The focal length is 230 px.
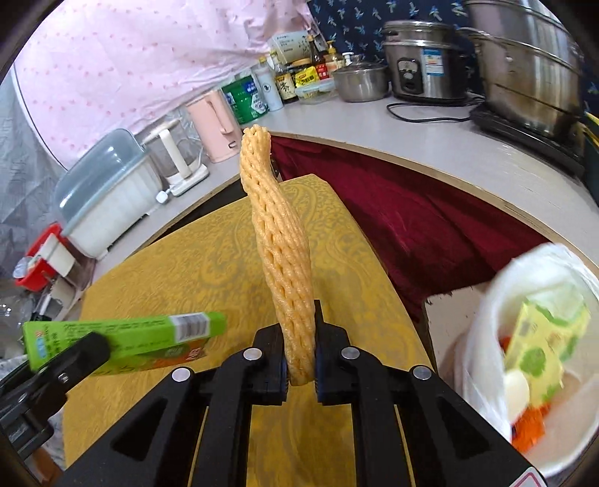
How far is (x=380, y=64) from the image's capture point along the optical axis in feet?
1.664

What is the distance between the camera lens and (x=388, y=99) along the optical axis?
56.9 cm

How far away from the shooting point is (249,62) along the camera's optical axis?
0.754 m

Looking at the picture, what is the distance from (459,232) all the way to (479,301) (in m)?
0.160

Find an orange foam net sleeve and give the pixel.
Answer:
(281, 255)

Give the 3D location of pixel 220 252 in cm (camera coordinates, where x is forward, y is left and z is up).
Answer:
(34.4, 12.5, -0.2)

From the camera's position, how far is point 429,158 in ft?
1.005

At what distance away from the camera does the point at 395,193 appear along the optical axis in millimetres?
523

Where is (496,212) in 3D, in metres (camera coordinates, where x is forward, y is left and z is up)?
(0.236, -0.276, 0.055)

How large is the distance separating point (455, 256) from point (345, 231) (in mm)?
395

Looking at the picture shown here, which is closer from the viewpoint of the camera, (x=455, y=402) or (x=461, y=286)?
(x=455, y=402)

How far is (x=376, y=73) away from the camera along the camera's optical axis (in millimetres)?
516

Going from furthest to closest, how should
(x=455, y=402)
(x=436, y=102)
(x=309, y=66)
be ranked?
(x=309, y=66) → (x=436, y=102) → (x=455, y=402)

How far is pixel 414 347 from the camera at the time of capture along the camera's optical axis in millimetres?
178

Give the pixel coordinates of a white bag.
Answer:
(494, 300)

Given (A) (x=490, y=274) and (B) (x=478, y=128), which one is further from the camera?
(A) (x=490, y=274)

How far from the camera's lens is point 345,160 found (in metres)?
0.570

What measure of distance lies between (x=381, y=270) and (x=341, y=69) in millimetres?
672

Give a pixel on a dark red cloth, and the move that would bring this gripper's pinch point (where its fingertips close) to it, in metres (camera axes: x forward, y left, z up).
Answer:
(412, 225), offset (0.421, -0.287, 0.104)

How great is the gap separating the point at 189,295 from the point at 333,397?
29.3 cm
